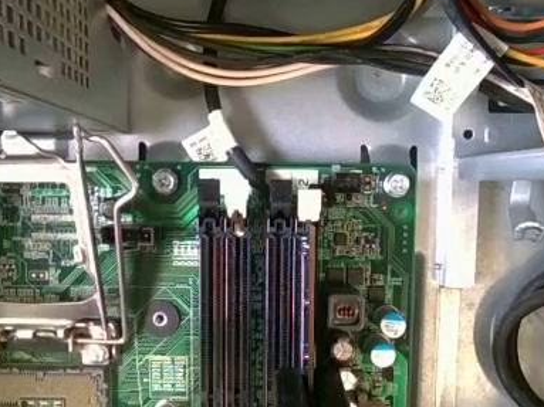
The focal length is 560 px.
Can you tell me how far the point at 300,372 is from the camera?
166 mm

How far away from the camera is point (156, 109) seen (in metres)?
0.182

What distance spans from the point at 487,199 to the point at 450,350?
0.176 ft

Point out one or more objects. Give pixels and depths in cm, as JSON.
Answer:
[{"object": "white latches", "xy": [307, 203], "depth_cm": 15.7}]

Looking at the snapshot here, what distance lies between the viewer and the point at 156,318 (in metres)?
0.175

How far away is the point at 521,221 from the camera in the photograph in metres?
0.169

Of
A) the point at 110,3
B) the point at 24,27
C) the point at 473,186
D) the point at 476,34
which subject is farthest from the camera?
the point at 473,186

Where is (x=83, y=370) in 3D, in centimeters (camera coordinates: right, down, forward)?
(-6.0, 5.3, 17.4)

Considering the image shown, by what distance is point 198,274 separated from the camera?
0.574ft

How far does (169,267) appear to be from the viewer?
0.573 feet

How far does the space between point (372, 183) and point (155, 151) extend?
0.231 feet

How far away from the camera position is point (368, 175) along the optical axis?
0.578 ft

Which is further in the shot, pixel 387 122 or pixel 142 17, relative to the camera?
pixel 387 122

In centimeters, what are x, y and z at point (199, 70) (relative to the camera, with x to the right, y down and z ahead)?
(-2.1, -3.9, 16.8)

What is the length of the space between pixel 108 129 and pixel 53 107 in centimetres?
4.8

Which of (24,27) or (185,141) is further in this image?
(185,141)

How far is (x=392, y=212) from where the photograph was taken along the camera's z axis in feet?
0.580

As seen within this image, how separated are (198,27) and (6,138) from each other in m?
0.062
